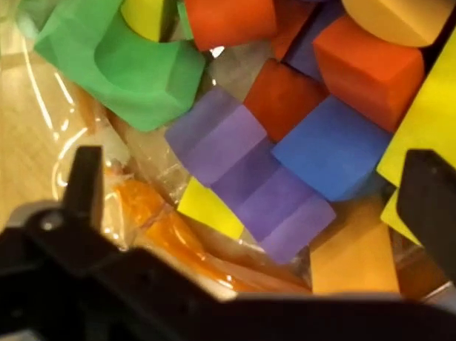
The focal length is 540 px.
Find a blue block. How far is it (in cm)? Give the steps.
Location: (332, 148)
Edge pixels: (301, 122), (378, 181)
Size in the image = √((378 − 301)² + (181 − 122)²) = 97 px
True size ≈ 3.9 cm
Depth = focal length × true size / size in the image = 540 × 3.9 / 97 = 21.7 cm
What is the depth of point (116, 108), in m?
0.277
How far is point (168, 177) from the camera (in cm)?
29.9
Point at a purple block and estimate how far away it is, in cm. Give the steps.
Location: (216, 132)
Edge pixels: (182, 163), (245, 108)
Size in the image = √((245 − 182)² + (163 − 108)²) = 84 px
True size ≈ 3.6 cm
Depth = focal length × true size / size in the image = 540 × 3.6 / 84 = 23.1 cm
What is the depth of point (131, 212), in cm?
27.6
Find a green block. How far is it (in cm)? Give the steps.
Location: (138, 72)
Edge pixels: (59, 1), (186, 110)
Size in the image = √((186 − 59)² + (110 − 1)²) = 167 px
True size ≈ 8.1 cm
Depth = focal length × true size / size in the image = 540 × 8.1 / 167 = 26.2 cm
